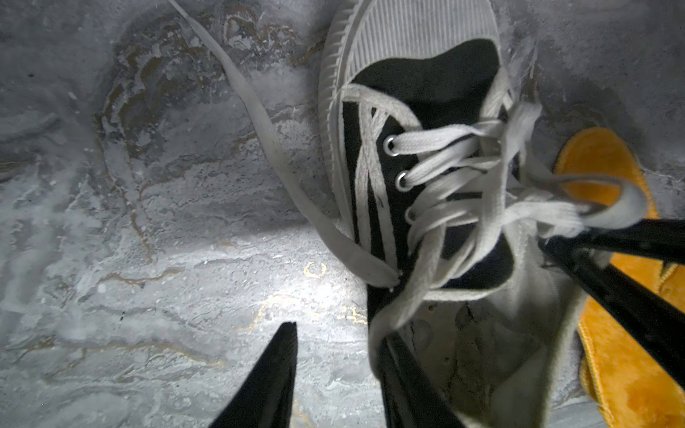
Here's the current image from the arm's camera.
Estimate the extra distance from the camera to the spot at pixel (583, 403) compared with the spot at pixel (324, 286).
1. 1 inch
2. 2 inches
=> 2
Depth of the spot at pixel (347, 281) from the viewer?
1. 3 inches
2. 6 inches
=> 2
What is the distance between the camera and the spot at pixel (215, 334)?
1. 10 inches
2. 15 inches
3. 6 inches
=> 3
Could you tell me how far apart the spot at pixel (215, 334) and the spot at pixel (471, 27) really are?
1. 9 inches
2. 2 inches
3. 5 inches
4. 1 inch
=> 1
